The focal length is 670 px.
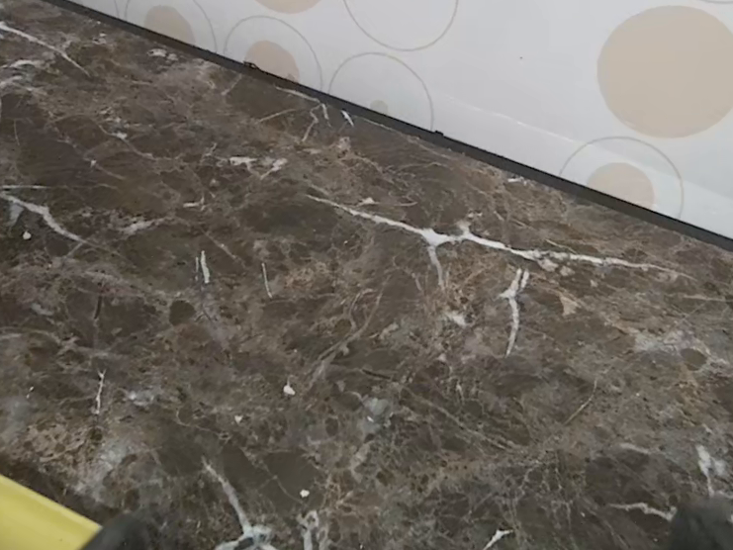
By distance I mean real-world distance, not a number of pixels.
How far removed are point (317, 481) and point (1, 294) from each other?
0.225m

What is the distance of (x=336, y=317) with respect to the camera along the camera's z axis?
43.9cm

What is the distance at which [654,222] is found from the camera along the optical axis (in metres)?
0.518

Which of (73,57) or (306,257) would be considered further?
(73,57)

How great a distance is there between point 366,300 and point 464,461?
0.377ft

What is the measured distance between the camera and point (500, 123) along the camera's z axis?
563mm

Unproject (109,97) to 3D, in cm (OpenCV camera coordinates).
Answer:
(-21.1, -14.0, 55.0)

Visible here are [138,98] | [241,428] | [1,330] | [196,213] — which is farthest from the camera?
[138,98]

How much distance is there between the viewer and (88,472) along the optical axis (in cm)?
37.2

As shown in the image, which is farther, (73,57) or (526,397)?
(73,57)

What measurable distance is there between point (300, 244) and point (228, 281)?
55 millimetres

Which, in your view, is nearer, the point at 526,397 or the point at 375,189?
the point at 526,397

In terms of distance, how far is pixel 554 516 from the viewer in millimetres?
372

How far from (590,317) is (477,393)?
0.102m

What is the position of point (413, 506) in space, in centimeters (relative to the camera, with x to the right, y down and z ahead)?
(2.7, 11.1, 37.1)

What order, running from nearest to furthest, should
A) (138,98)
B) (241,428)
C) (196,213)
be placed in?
(241,428)
(196,213)
(138,98)

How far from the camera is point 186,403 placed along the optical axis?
397 millimetres

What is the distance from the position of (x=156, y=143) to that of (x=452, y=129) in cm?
25.1

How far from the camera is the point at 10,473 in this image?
14.55 inches

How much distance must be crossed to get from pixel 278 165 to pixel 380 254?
4.46 inches

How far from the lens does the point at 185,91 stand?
0.563m

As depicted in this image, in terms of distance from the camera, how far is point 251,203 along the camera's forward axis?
1.614 ft

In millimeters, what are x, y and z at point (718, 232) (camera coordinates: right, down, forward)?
(296, -34, 538)
